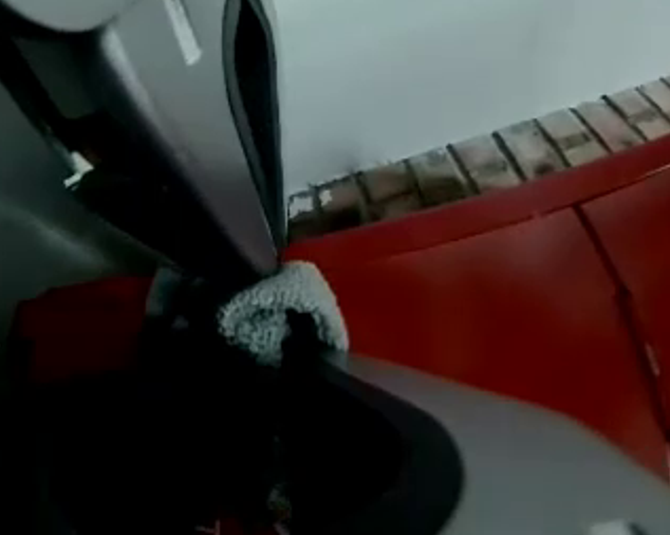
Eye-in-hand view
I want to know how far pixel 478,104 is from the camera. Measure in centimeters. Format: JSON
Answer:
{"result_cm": 34.3}
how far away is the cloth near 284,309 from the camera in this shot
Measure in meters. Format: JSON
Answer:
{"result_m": 0.087}
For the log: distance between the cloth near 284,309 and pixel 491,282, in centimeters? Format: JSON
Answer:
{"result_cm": 7.9}
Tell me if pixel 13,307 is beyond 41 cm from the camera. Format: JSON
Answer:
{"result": false}
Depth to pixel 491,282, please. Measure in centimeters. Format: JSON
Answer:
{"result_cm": 12.0}
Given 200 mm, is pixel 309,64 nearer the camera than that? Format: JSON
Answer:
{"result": false}
